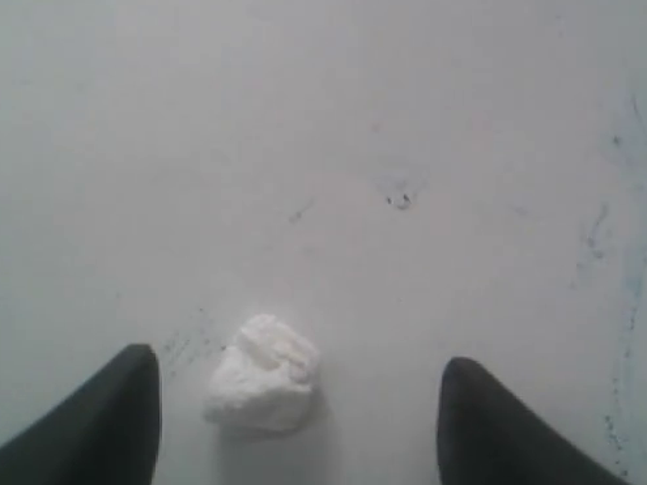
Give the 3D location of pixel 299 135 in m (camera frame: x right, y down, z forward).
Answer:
(-0.006, -0.027, 0.162)

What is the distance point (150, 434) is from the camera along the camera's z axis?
0.112 metres

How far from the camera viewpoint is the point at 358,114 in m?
0.163

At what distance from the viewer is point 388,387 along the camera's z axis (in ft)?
0.508

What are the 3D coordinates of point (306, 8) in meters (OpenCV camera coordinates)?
(-0.004, -0.061, 0.166)

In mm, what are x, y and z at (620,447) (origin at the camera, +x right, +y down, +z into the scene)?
(69, 48, 155)

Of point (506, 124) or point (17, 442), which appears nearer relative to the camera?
point (17, 442)

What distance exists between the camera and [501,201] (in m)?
0.162

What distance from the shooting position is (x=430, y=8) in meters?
0.168

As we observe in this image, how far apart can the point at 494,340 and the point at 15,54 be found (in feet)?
0.450

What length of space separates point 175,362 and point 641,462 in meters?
0.111

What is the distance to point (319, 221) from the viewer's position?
159mm

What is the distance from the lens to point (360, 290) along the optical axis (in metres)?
0.158

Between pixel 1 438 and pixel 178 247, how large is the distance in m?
0.058

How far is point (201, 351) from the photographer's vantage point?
0.152 metres

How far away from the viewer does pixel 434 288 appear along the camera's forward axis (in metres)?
0.159

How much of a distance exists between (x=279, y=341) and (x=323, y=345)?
0.011 m

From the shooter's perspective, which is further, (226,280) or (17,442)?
(226,280)

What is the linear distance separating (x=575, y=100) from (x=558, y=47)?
0.014 metres

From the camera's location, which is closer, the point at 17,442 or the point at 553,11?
the point at 17,442

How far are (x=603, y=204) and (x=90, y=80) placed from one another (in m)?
0.131
